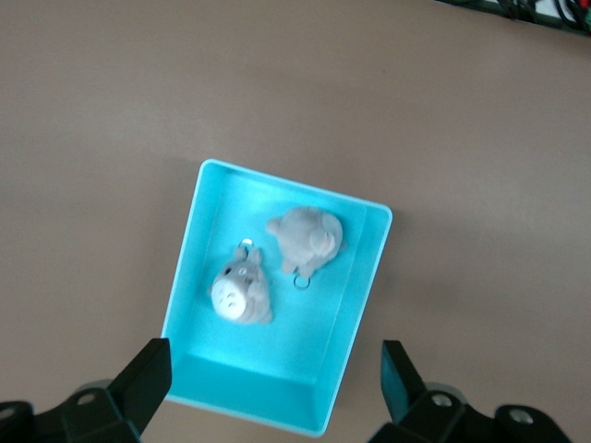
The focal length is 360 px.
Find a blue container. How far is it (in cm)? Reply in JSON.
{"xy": [278, 378], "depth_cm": 57.2}
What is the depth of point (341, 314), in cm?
54.3
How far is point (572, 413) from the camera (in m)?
0.581
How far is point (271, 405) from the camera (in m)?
0.511
